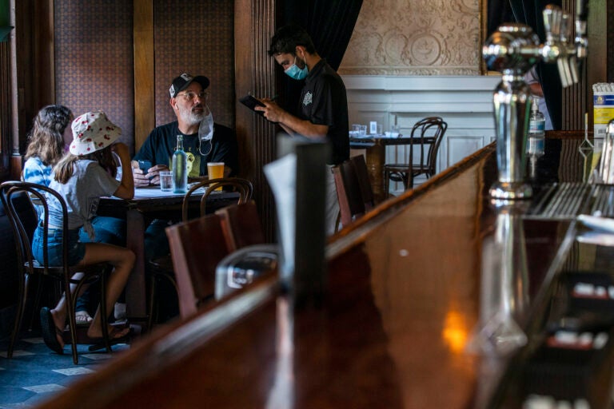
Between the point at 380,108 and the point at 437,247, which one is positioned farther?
the point at 380,108

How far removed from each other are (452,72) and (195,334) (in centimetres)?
835

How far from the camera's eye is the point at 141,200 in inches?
173

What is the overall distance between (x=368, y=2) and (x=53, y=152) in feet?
17.3

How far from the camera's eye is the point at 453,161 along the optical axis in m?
9.34

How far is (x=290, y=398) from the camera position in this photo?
83 cm

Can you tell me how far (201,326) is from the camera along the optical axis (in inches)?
40.7

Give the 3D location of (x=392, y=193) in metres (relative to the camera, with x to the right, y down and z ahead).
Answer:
(0.90, -0.11, 9.09)

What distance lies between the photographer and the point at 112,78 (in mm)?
6035

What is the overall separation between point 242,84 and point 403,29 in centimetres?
365

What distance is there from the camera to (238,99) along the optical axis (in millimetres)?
5875

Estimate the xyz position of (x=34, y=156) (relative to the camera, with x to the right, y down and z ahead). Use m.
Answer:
(-1.46, -0.26, 4.60)

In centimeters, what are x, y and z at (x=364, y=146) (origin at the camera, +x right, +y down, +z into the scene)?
(50, -51, 751)

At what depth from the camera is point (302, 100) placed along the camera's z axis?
5258 mm

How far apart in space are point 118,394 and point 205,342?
7.0 inches

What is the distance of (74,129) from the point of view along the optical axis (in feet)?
14.5

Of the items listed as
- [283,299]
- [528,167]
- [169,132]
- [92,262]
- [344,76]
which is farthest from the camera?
[344,76]

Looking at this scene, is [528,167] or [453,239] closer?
[453,239]

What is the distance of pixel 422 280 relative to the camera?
1313 millimetres

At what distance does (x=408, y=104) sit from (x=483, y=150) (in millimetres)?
4984

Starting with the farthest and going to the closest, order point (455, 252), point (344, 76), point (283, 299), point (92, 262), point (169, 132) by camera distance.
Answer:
1. point (344, 76)
2. point (169, 132)
3. point (92, 262)
4. point (455, 252)
5. point (283, 299)

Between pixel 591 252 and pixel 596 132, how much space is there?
317cm

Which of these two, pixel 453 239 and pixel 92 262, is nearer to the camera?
pixel 453 239
